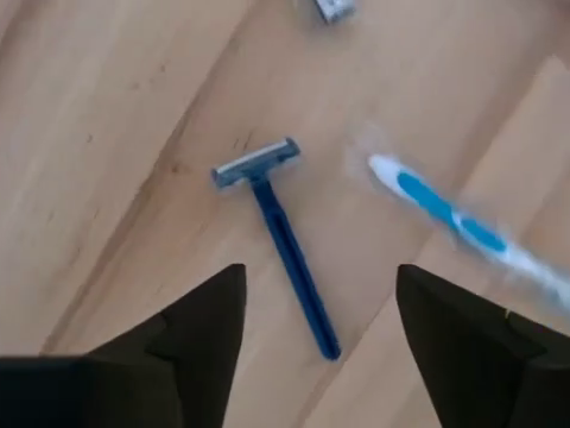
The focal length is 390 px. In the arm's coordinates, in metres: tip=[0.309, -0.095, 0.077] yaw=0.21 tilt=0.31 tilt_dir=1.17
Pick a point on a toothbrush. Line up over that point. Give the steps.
Toothbrush: pixel (567, 291)
Going straight down, the gripper lands at: (282, 240)
Error right in the image ≈ 0.169 m
Error up in the image ≈ -0.037 m
Image right, in the arm's axes = (cos(yaw), sin(yaw)) = (cos(0.21), sin(0.21)) = (0.978, 0.208)
Image up, in the arm's axes = (-sin(yaw), cos(yaw)) = (-0.208, 0.978)
Move = error right × image right + error up × image up = 0.169 × (0.978, 0.208) + (-0.037) × (-0.208, 0.978) = (0.173, -0.001) m
New position = tip + move = (0.309, -0.095) + (0.173, -0.001) = (0.482, -0.096) m
Distance to move = √(0.173² + (-0.001)²) = 0.173 m
Lined up before moving (within 0.02 m)? 0.173 ≥ 0.02, so no
